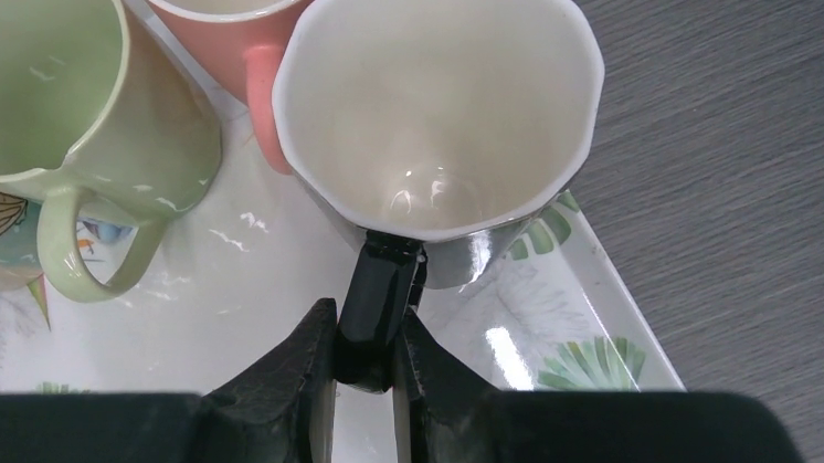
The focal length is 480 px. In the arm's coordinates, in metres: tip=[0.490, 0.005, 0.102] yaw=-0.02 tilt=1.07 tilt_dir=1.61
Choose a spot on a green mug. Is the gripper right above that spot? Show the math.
Green mug: at (62, 116)
Spot straight below the gripper: (364, 315)
Error right in the image ≈ -0.152 m
Error up in the image ≈ 0.098 m
Image right, in the arm's axes = (cos(yaw), sin(yaw)) = (cos(-0.02), sin(-0.02)) = (1.000, -0.020)
Image up, in the arm's axes = (-sin(yaw), cos(yaw)) = (0.020, 1.000)
Move = error right · image right + error up · image up = -0.152 · (1.000, -0.020) + 0.098 · (0.020, 1.000) = (-0.150, 0.101) m
New position = tip + move = (0.490, 0.005) + (-0.150, 0.101) = (0.340, 0.106) m
Distance to move = √((-0.150)² + 0.101²) = 0.181 m
Lined up (within 0.02 m)? 0.181 ≥ 0.02, so no
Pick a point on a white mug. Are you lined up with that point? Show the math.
White mug: at (436, 91)
Spot straight below the gripper: (364, 315)
Error right in the image ≈ 0.024 m
Error up in the image ≈ 0.069 m
Image right, in the arm's axes = (cos(yaw), sin(yaw)) = (cos(-0.02), sin(-0.02)) = (1.000, -0.020)
Image up, in the arm's axes = (-sin(yaw), cos(yaw)) = (0.020, 1.000)
Move = error right · image right + error up · image up = 0.024 · (1.000, -0.020) + 0.069 · (0.020, 1.000) = (0.025, 0.069) m
New position = tip + move = (0.490, 0.005) + (0.025, 0.069) = (0.515, 0.074) m
Distance to move = √(0.025² + 0.069²) = 0.073 m
Lined up (within 0.02 m)? 0.073 ≥ 0.02, so no
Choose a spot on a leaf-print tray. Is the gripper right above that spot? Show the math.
Leaf-print tray: at (543, 324)
Spot straight below the gripper: (364, 315)
Error right in the image ≈ 0.073 m
Error up in the image ≈ 0.000 m
Image right, in the arm's axes = (cos(yaw), sin(yaw)) = (cos(-0.02), sin(-0.02)) = (1.000, -0.020)
Image up, in the arm's axes = (-sin(yaw), cos(yaw)) = (0.020, 1.000)
Move = error right · image right + error up · image up = 0.073 · (1.000, -0.020) + 0.000 · (0.020, 1.000) = (0.073, -0.001) m
New position = tip + move = (0.490, 0.005) + (0.073, -0.001) = (0.563, 0.004) m
Distance to move = √(0.073² + (-0.001)²) = 0.073 m
Lined up (within 0.02 m)? 0.073 ≥ 0.02, so no
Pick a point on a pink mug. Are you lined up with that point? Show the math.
Pink mug: at (232, 22)
Spot straight below the gripper: (364, 315)
Error right in the image ≈ -0.038 m
Error up in the image ≈ 0.085 m
Image right, in the arm's axes = (cos(yaw), sin(yaw)) = (cos(-0.02), sin(-0.02)) = (1.000, -0.020)
Image up, in the arm's axes = (-sin(yaw), cos(yaw)) = (0.020, 1.000)
Move = error right · image right + error up · image up = -0.038 · (1.000, -0.020) + 0.085 · (0.020, 1.000) = (-0.036, 0.086) m
New position = tip + move = (0.490, 0.005) + (-0.036, 0.086) = (0.454, 0.091) m
Distance to move = √((-0.036)² + 0.086²) = 0.093 m
Lined up (within 0.02 m)? 0.093 ≥ 0.02, so no
